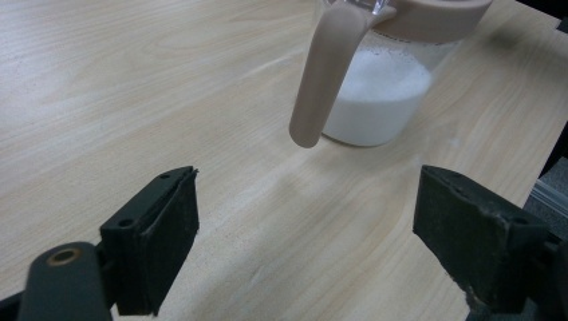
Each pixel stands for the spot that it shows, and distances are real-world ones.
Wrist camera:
The segment joining the point at 119,102 and the point at 423,114 has a length of 21cm.
The distance from the point at 62,182 to the point at 271,83 is 14cm.
The 3D distance between the point at 316,220 and the point at 283,162 comes to 4cm.
The picture puts the point at 119,102 at a depth of 18cm.
